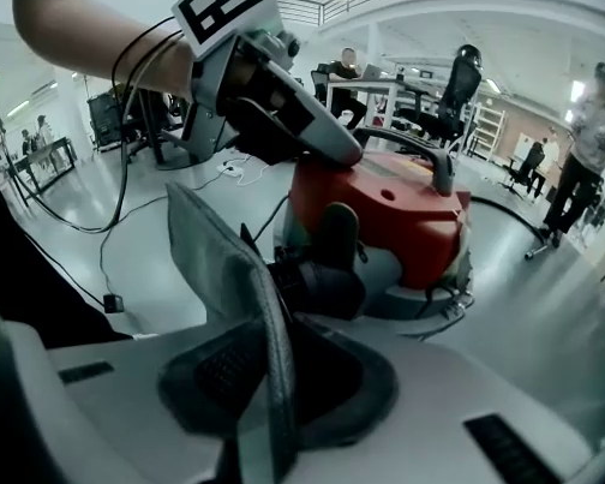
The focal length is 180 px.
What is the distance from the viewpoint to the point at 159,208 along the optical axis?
80.0 centimetres

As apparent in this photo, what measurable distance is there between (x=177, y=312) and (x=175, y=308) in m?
0.018

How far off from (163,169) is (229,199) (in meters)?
0.894

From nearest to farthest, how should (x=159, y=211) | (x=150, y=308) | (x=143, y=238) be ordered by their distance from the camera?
1. (x=150, y=308)
2. (x=143, y=238)
3. (x=159, y=211)

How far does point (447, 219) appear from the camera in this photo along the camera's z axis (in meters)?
0.151

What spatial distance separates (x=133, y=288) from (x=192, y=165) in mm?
1186

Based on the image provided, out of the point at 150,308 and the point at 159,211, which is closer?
the point at 150,308

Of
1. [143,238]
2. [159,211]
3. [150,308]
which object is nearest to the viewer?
[150,308]

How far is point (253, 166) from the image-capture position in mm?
1266

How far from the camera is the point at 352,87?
1692 mm

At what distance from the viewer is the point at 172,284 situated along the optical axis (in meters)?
0.522

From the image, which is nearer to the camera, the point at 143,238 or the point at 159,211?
the point at 143,238

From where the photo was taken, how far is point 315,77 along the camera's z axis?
7.498 ft

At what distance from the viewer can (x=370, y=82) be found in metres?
1.373

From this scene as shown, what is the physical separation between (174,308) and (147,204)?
0.747 meters

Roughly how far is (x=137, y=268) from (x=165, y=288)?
0.594ft

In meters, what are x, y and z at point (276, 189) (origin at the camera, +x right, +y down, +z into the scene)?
(-0.149, -0.312, 1.026)

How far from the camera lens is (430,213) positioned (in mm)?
144

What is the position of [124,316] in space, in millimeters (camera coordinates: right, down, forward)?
(-560, 260, 404)

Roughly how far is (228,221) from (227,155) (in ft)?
3.301

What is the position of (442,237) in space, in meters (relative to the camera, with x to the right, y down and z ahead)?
(0.124, -0.002, 0.142)

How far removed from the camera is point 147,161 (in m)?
1.322
